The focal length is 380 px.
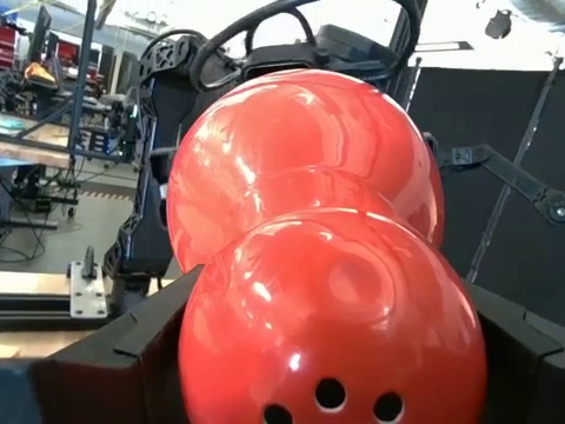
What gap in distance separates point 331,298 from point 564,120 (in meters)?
2.131

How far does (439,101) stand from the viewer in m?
2.362

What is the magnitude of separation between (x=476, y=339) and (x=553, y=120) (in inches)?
84.31

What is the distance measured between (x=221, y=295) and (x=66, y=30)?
4308mm

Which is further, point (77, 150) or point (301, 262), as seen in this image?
point (77, 150)

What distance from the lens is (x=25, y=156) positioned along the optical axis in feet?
5.789

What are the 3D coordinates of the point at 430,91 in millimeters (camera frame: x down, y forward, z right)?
(-775, 2435, 949)

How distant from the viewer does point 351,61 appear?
0.288 meters

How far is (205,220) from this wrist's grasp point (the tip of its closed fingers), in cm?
3.7

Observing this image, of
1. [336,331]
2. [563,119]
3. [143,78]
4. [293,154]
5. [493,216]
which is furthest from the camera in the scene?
[493,216]

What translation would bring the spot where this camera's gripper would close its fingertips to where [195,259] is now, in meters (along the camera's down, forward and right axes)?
(-0.006, 0.002, -0.036)

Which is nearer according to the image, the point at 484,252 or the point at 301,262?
the point at 301,262

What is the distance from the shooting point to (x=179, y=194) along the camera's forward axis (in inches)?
4.61

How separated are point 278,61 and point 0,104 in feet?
7.649

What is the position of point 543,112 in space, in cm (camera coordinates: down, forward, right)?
(-47.6, 180.0, 124.9)

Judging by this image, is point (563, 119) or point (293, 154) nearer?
point (293, 154)

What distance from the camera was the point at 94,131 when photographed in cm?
274.4

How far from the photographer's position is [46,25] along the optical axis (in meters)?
3.153

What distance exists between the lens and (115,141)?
2.801 metres

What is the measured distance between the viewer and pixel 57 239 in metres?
2.682

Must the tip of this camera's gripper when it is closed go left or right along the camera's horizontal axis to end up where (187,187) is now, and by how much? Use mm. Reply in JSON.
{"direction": "left", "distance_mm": 39}

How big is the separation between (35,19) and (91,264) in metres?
3.406

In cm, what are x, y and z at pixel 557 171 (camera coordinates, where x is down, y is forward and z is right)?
(-18.7, 172.7, 126.5)

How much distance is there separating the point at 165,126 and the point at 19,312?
339mm

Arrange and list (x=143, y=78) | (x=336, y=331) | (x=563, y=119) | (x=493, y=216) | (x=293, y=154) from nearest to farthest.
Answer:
1. (x=336, y=331)
2. (x=293, y=154)
3. (x=143, y=78)
4. (x=563, y=119)
5. (x=493, y=216)

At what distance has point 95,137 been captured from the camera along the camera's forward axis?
2.738 metres

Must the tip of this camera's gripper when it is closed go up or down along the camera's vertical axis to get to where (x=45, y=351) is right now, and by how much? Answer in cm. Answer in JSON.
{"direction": "down", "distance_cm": 16.6}
